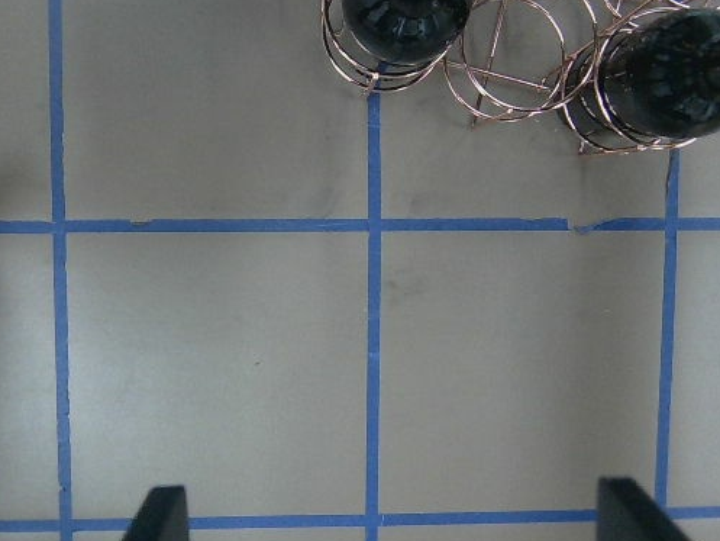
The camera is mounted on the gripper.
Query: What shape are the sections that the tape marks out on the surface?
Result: Roughly square
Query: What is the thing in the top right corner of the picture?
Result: A copper-coloured wire rack holding dark bottles
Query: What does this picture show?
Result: A greyish surface marked with a grid of blue tape, with a copper-coloured wire rack holding dark, shiny bottle-like objects at the top and two blurry dark gripper tips at the bottom.
Query: Depth of the point @ [523, 2] from the viewer in centimeters?
Result: Its depth is about 51.3 centimetres.
